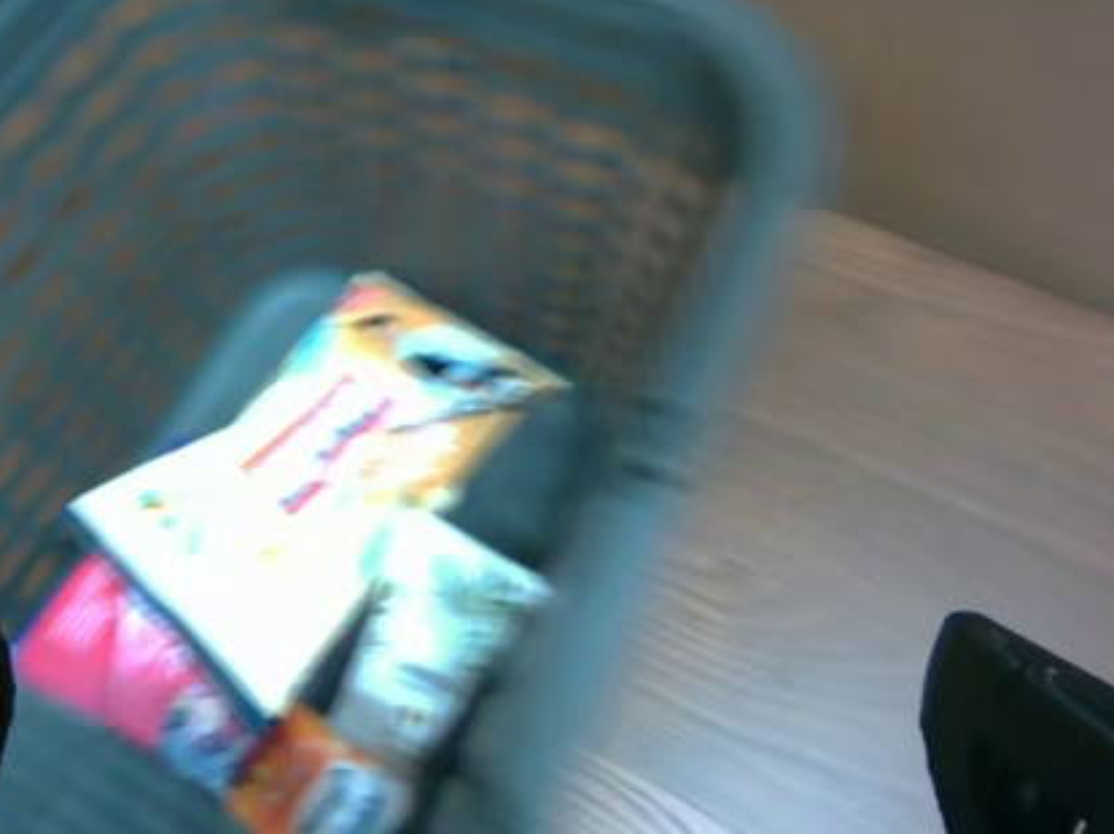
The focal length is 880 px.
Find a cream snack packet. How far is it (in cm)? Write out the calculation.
Position in the image: (458, 595)
Edge pixels: (353, 744), (479, 544)
Apparent size = √((479 - 353)² + (744 - 544)²) = 236 px
Real size ≈ 11.2 cm
Distance = focal length × real size / apparent size = 880 × 11.2 / 236 = 41.8 cm
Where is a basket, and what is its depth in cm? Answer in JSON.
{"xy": [273, 82], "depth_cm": 40.4}
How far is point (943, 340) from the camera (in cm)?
53.9
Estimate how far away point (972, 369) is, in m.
0.530
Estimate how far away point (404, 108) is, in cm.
38.9
